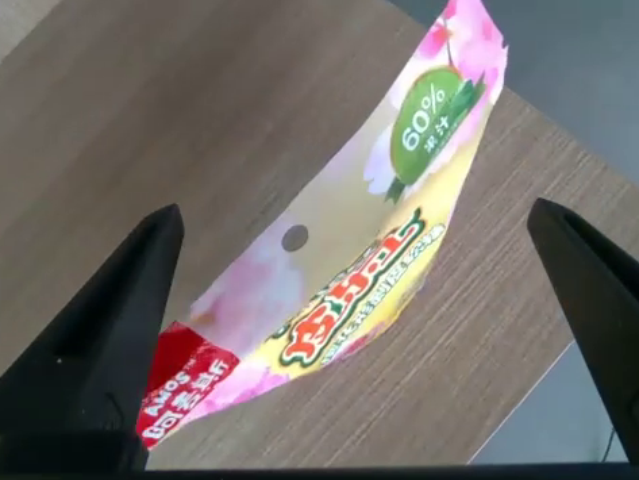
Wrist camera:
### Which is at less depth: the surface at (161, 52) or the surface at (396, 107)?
Should be the surface at (396, 107).

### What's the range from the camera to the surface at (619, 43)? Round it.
I'd estimate 1.28 m.

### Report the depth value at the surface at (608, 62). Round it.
Estimated at 1.26 m.

